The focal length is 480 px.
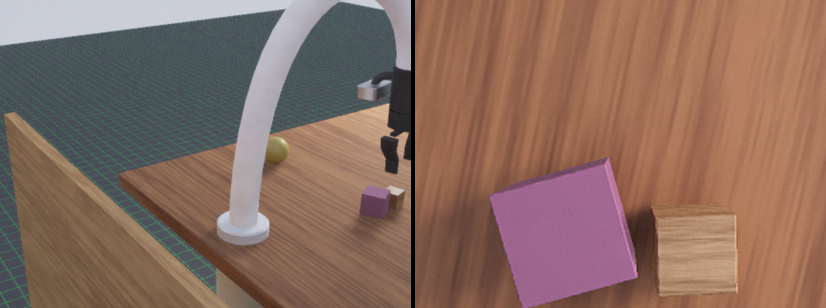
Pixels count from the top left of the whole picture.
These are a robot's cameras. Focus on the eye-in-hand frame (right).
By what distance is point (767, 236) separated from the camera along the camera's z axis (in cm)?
20.8

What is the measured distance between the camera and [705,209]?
0.193m

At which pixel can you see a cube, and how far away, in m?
[693, 249], 0.178 m

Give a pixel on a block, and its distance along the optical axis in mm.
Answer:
(565, 233), 166 mm

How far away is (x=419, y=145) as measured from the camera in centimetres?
20.6

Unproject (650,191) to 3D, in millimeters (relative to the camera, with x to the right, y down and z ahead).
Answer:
(13, 16, 207)

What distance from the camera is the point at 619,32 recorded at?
0.669ft

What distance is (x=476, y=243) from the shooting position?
0.684ft

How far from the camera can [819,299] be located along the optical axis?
8.24 inches

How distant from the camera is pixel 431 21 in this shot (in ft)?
0.669

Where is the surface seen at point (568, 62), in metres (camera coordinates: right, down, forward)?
(-0.022, -0.038, 0.205)

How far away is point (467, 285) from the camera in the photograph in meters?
0.209
